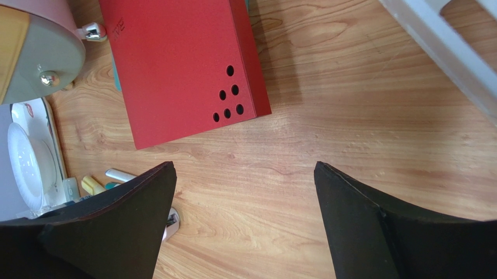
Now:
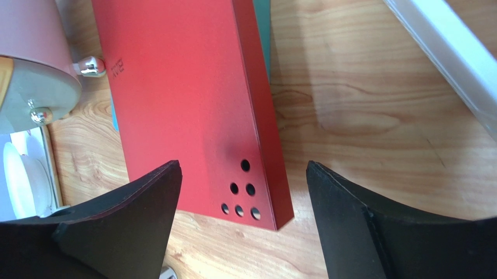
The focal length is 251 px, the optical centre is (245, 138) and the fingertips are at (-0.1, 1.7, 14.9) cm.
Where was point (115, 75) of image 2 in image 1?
[117, 35]
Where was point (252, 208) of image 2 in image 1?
[238, 105]
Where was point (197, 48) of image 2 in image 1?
out of view
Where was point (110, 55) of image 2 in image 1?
[111, 19]
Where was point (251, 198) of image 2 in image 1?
[236, 96]
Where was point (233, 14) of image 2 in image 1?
out of view
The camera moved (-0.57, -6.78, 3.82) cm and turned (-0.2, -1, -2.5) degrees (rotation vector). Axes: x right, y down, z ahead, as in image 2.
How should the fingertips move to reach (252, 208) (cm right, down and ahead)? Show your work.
Same point in image 1: (238, 105)
Lens distortion: small
Corrected for the turn = (238, 105) rotated by (0.2, 1, 2.5) degrees = (244, 104)
Parallax in y = 104 - 208 = -104 px
Pixels from centre = 104 - 138 = -34 px
Depth = (focal length × move down - pixels from centre × move ahead) / parallax = (251 × (-6.78) - (-34) × 3.82) / (-104) = (-1701.78 - (-129.88)) / (-104) = -1571.9 / (-104) = 15.1 cm
Right of the camera = (x - centre x) × depth / focal length = (252 - 245) × 15.1 / 251 = 0.4 cm
Down from the camera = (y - centre y) × depth / focal length = (208 - 138) × 15.1 / 251 = 4.2 cm
Offset = (right, down, depth) - fingertips = (0.4, 4.2, 15.1) - (-0.1, 1.7, 14.9) = (0.5, 2.5, 0.2) cm
Would closing now pinch that exact spot? maybe
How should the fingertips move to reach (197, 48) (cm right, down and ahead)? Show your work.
Same point in image 1: out of view, so can't triangulate
Depth ≈ 16.0 cm
Right of the camera = (x - centre x) × depth / focal length = (197 - 245) × 16.0 / 251 = -3.1 cm
Down from the camera = (y - centre y) × depth / focal length = (48 - 138) × 16.0 / 251 = -5.7 cm
Offset = (right, down, depth) - fingertips = (-3.1, -5.7, 16.0) - (-0.1, 1.7, 14.9) = (-3.0, -7.4, 1.1) cm
Would closing now pinch that exact spot? no
